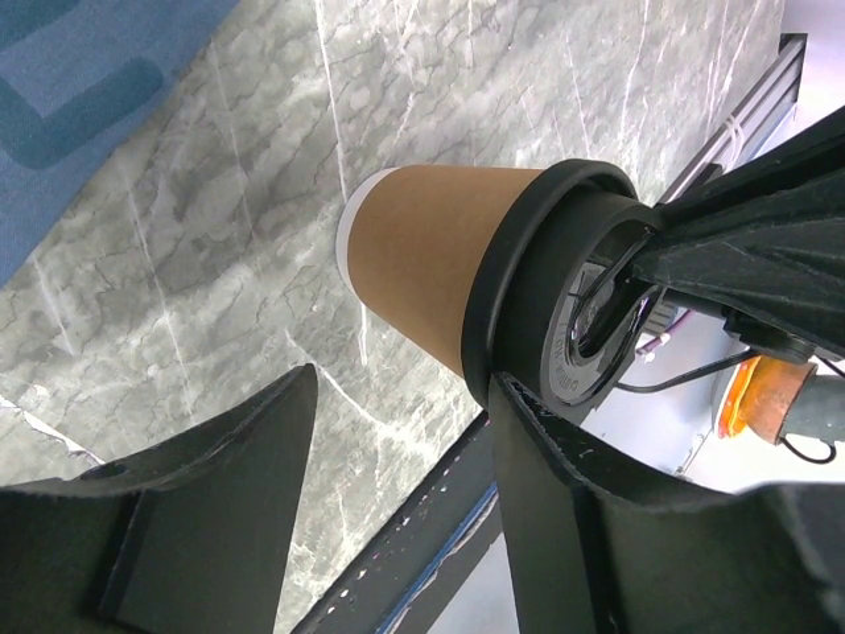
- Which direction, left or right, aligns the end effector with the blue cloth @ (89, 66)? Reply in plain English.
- Measured against the claw, the blue cloth lies left.
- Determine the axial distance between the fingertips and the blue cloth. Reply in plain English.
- The axial distance from the jaws to the blue cloth is 5.3 centimetres.
